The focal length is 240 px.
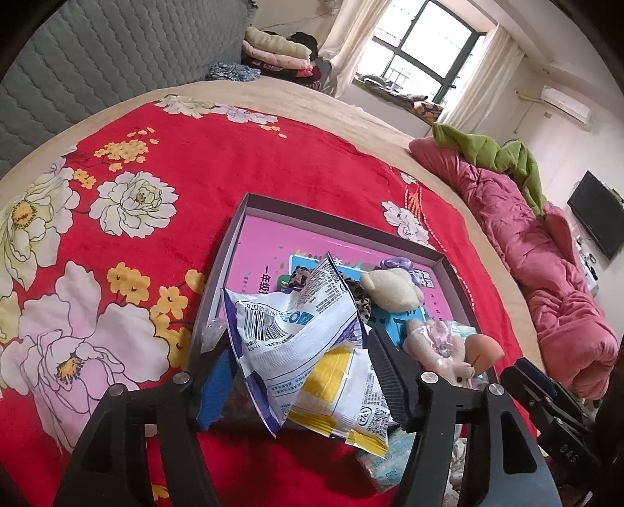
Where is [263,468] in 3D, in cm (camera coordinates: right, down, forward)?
(-2.9, 12.9, 11.3)

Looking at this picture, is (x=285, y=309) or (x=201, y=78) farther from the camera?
(x=201, y=78)

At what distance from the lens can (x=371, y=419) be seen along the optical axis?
0.115 m

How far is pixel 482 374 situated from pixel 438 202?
0.482 meters

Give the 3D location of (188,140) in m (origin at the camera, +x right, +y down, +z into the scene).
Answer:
(-0.192, -0.205, 0.315)

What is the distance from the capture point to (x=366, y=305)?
21.4 centimetres

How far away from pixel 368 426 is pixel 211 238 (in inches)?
8.25

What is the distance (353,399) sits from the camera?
128mm

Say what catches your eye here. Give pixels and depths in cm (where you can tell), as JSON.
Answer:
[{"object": "yellow packet", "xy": [339, 386], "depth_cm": 14.0}, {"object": "shallow grey tray", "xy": [234, 238]}]

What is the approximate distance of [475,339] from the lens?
0.657 feet

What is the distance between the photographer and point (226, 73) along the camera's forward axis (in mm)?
838

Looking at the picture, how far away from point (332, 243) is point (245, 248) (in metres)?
0.108

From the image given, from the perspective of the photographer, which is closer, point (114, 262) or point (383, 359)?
point (383, 359)

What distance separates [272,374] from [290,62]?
71.22 inches

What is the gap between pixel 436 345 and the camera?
0.200m

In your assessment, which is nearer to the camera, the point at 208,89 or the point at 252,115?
the point at 252,115

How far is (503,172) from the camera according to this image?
0.746 meters

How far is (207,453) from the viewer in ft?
0.349
